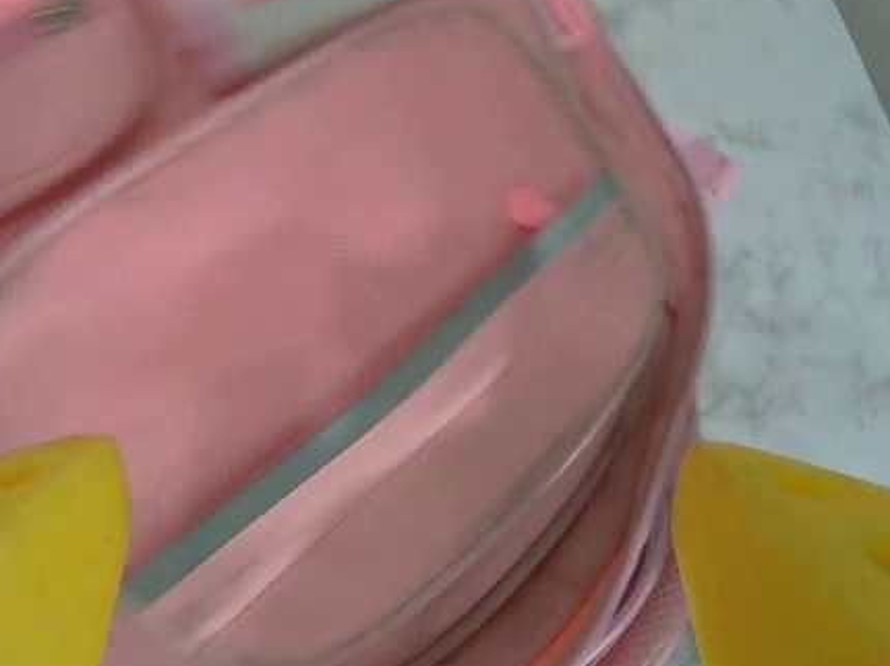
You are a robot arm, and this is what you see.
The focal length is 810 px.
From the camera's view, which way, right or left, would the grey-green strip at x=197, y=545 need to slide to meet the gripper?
right
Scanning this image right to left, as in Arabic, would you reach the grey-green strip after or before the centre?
after
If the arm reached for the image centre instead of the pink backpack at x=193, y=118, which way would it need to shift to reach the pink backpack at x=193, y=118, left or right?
left
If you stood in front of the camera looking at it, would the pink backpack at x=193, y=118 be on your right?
yes
